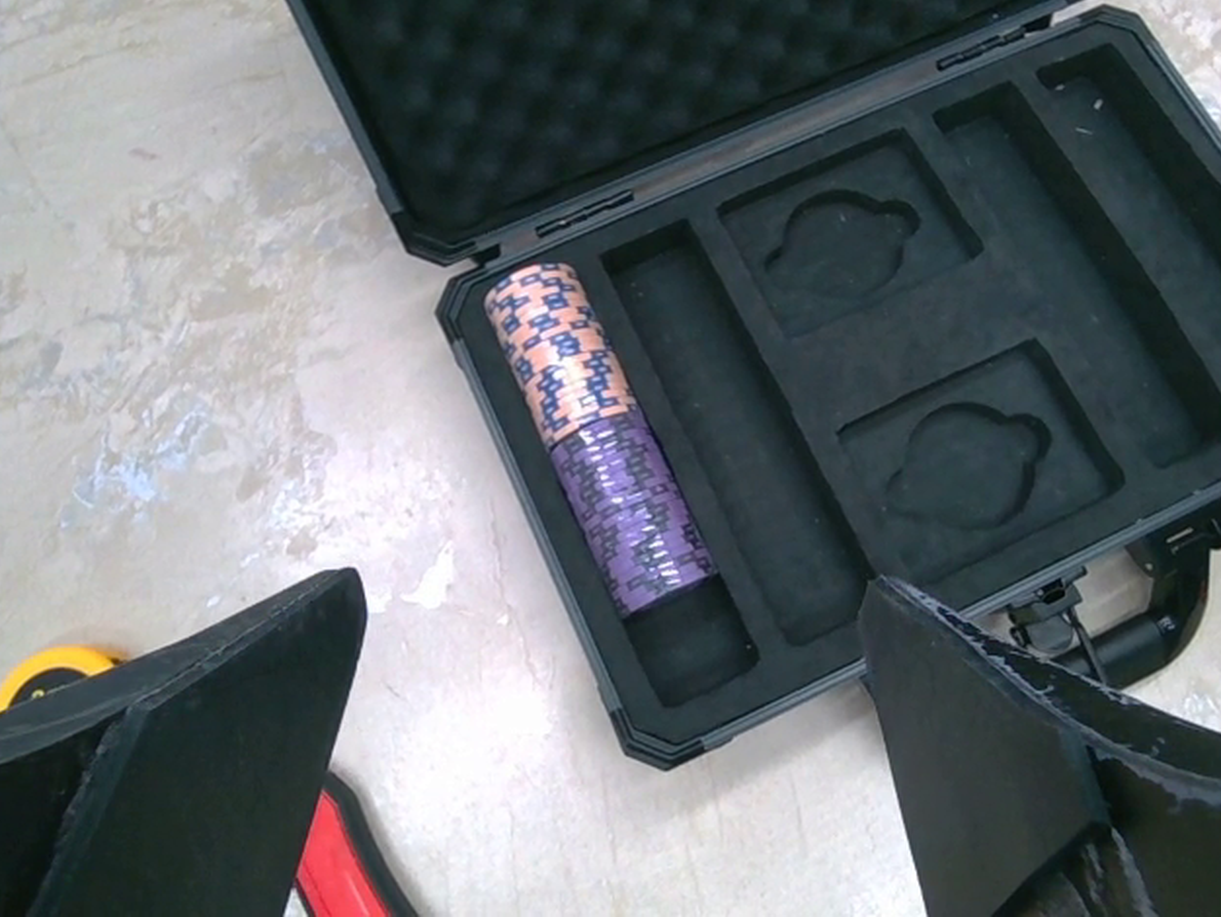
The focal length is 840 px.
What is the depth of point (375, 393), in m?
0.388
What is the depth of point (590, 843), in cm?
34.1
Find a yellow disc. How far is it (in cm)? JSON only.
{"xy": [59, 664], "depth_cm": 34.1}
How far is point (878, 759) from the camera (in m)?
0.347
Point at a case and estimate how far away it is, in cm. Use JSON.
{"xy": [984, 330], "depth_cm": 33.4}
